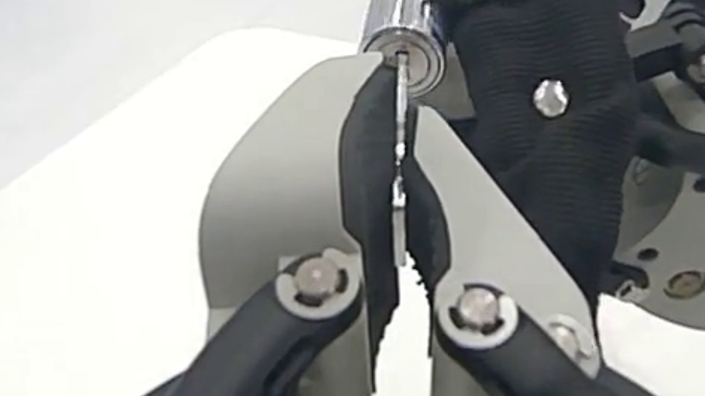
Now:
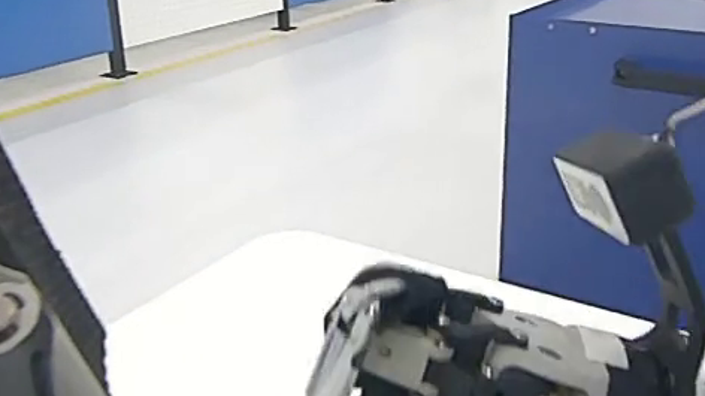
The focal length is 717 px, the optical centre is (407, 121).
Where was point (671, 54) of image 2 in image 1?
out of view
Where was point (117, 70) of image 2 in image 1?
out of view
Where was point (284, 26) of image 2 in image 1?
out of view
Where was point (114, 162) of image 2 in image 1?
out of view
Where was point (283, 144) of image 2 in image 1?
out of view
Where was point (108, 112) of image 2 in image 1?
out of view
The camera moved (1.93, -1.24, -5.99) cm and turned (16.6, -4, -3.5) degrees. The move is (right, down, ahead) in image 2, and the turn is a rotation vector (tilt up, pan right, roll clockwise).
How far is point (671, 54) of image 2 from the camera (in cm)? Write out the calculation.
In image 1: out of view, so can't triangulate
Depth ≈ 74.9 cm
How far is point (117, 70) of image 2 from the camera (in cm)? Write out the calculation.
In image 1: out of view, so can't triangulate
Depth ≈ 371.0 cm
